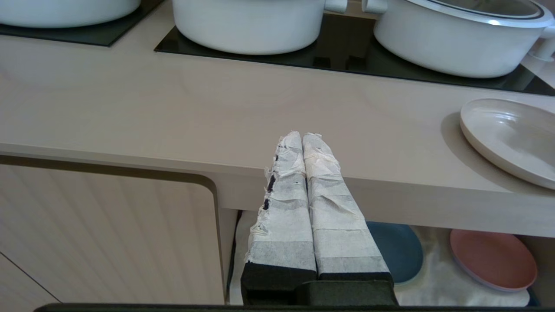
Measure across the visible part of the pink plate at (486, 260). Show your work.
True size ≈ 20.3 cm
Opposite edges: (453, 257), (536, 265)
Size in pixels = √((536 − 453)² + (265 − 257)²) = 83 px
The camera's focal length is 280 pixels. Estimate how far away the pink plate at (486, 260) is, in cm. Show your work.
Distance = focal length × true size ÷ size in pixels = 280 × 20.3 ÷ 83 = 68.5 cm
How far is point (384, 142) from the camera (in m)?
0.40
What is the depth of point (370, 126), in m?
0.42
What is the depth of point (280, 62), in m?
0.54
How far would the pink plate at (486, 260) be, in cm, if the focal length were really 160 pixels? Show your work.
Distance = focal length × true size ÷ size in pixels = 160 × 20.3 ÷ 83 = 39.1 cm
